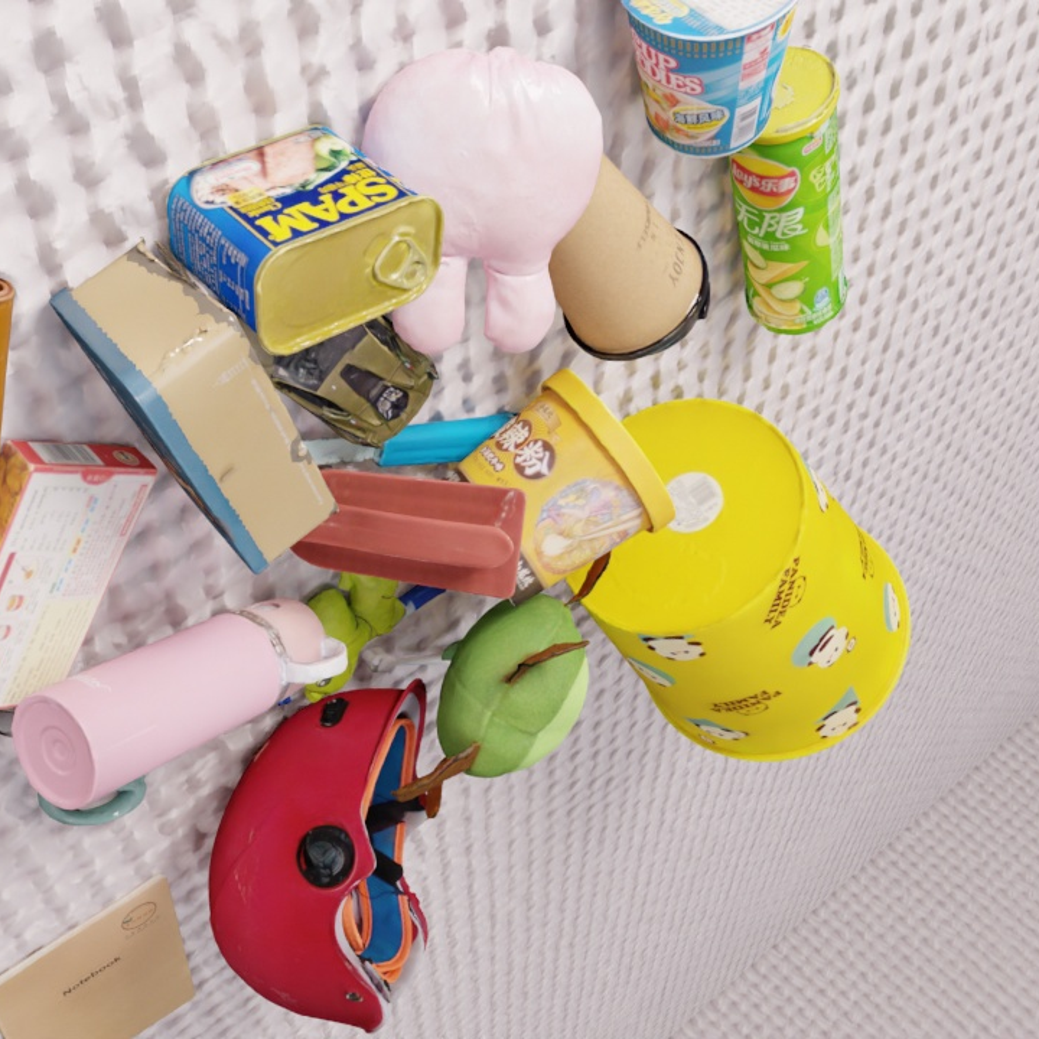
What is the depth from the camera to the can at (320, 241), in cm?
60.6
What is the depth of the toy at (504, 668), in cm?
87.8
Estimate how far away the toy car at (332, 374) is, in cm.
70.8
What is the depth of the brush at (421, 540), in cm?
75.8
